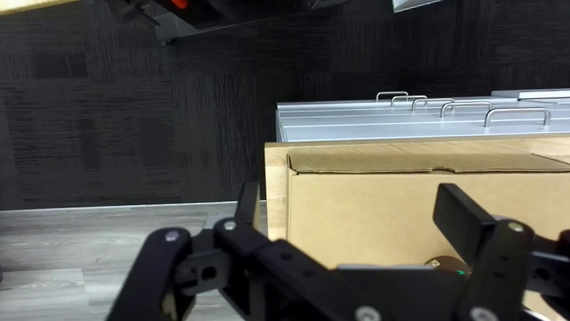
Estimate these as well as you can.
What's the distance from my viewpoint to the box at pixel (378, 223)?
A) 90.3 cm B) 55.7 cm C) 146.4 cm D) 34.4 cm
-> D
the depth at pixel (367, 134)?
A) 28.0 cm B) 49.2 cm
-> B
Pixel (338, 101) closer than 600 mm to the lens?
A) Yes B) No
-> B
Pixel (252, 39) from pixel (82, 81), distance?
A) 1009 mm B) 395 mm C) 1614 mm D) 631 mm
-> D
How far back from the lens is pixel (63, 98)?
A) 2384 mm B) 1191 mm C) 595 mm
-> B
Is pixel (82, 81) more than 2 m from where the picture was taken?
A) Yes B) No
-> B
